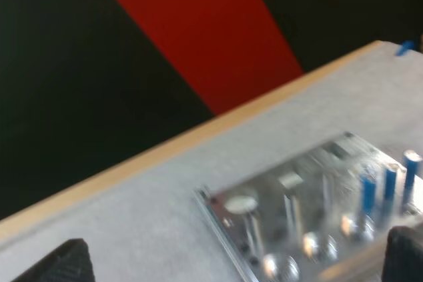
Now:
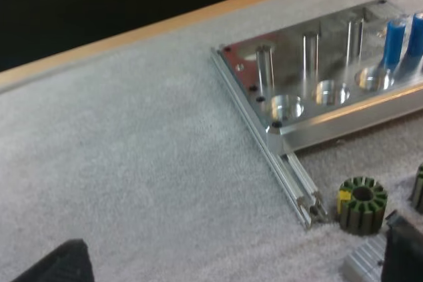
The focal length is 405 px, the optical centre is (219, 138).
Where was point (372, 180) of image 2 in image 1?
out of view
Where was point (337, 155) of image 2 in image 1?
out of view
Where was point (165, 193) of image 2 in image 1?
out of view
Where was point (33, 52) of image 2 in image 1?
[9, 184]
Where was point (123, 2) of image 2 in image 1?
[97, 124]
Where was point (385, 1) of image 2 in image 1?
[351, 135]
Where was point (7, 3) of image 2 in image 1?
out of view
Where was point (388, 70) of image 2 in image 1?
[367, 216]
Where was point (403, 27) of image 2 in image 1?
[373, 180]
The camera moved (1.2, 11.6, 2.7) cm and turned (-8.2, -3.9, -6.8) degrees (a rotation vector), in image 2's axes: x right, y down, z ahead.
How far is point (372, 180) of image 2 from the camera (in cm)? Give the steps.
Same point in image 1: out of view, so can't triangulate
Depth by eye ≈ 35.8 cm
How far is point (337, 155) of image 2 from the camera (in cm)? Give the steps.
Same point in image 1: out of view, so can't triangulate
Depth by eye ≈ 43.3 cm
